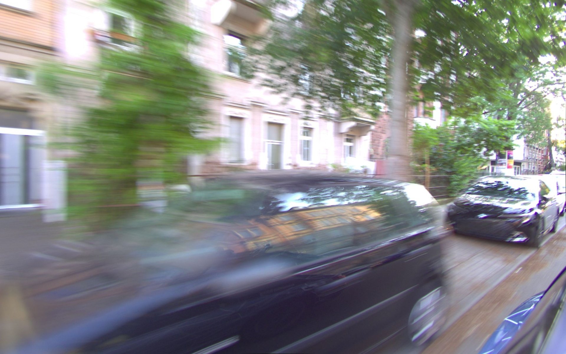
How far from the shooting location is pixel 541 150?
53.1 meters

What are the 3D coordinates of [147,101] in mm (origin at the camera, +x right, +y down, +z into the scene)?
(-2069, -1097, 4590)

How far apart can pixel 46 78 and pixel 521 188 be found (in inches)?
422

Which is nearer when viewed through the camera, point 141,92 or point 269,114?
point 141,92

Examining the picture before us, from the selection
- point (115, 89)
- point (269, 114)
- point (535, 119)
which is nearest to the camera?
point (115, 89)

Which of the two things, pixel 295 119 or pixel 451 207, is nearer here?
pixel 451 207

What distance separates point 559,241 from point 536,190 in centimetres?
125

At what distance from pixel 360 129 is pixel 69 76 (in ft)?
56.7

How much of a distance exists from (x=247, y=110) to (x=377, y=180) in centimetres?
1109

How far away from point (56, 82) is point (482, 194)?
26.6ft

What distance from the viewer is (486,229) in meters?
6.24

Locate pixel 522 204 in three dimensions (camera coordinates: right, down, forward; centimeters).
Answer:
(495, 61, 596)

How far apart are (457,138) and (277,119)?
8.96 metres

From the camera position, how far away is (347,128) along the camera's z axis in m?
17.1

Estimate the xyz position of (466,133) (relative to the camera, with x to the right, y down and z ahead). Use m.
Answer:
(9.57, -1.97, 14.99)

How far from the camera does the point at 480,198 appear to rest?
21.6 feet

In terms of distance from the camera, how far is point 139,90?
4.49m

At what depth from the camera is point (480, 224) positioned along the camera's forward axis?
6.12 metres

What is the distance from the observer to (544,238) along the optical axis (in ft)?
21.7

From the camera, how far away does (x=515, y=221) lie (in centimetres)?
578

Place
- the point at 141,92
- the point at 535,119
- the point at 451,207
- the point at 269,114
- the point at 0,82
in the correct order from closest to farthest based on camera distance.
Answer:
the point at 141,92
the point at 451,207
the point at 0,82
the point at 269,114
the point at 535,119

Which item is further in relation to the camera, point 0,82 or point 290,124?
point 290,124

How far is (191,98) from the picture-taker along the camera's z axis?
15.1ft
